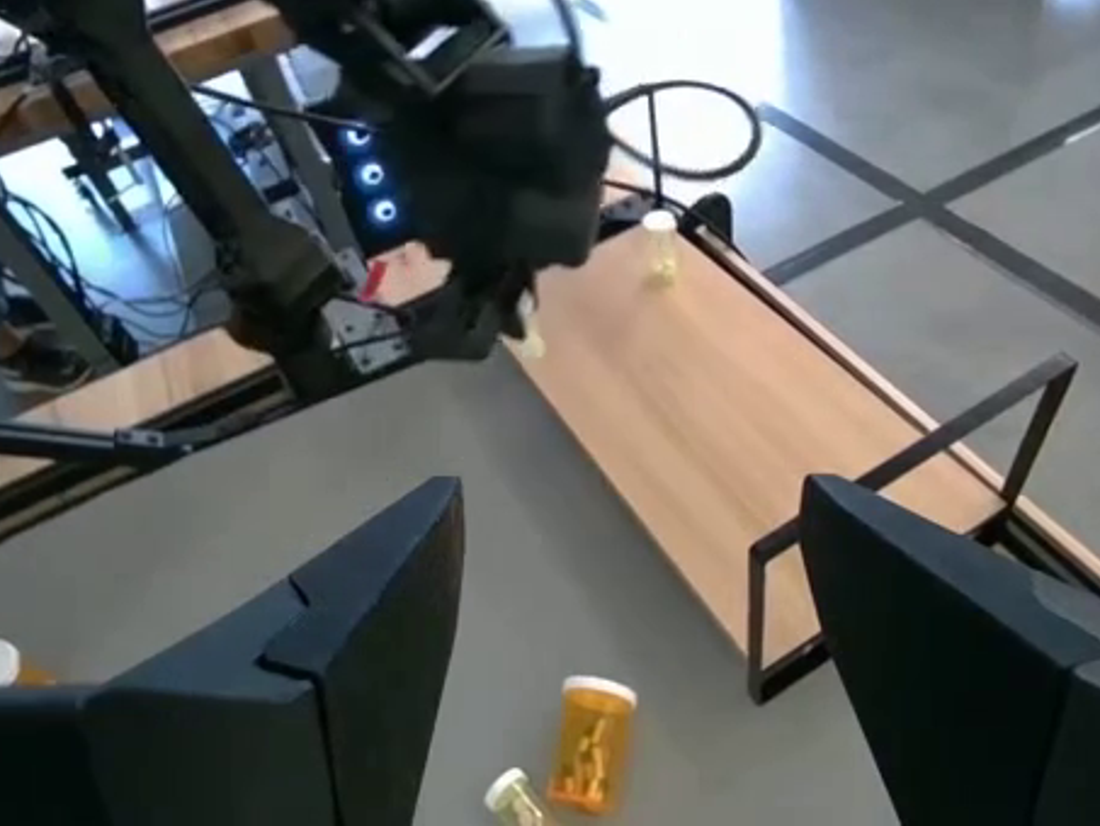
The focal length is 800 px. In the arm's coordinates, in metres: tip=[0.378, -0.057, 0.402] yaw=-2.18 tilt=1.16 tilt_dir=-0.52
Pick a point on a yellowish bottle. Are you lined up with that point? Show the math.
Yellowish bottle: pixel (598, 700)
Going straight down, the gripper lands: below the picture
Gap right in the picture ≈ -0.067 m
Gap up in the picture ≈ 0.138 m
Picture right, in the arm's axes = (cos(yaw), sin(yaw)) = (cos(-2.18), sin(-2.18)) = (-0.572, -0.820)
Picture up, in the arm's axes = (-sin(yaw), cos(yaw)) = (0.820, -0.572)
Move = gap right · picture right + gap up · picture up = -0.067 · (-0.572, -0.820) + 0.138 · (0.820, -0.572) = (0.151, -0.024) m
Target = tip + move = (0.378, -0.057) + (0.151, -0.024) = (0.529, -0.081) m
Length of the move = √(0.151² + (-0.024)²) = 0.153 m
Lined up (within 0.02 m)? 0.153 ≥ 0.02, so no
